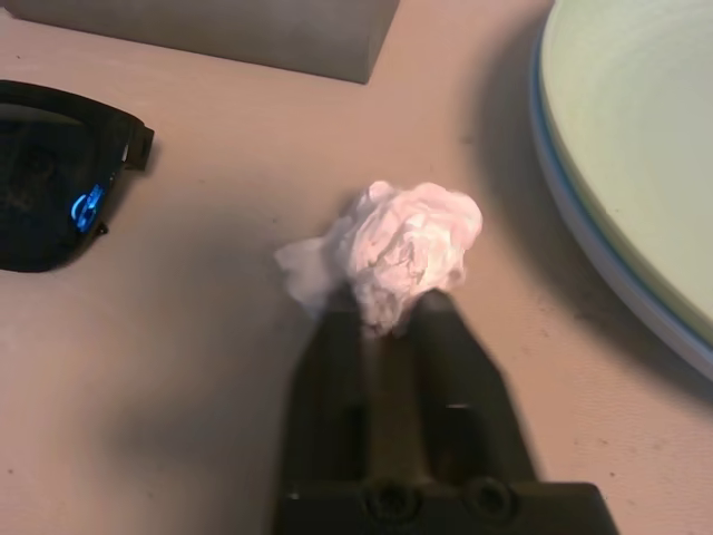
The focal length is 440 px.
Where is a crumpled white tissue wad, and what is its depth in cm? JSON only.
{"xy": [407, 252], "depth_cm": 10.1}
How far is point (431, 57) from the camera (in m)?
0.17
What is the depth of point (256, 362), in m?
0.12
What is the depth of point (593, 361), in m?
0.12
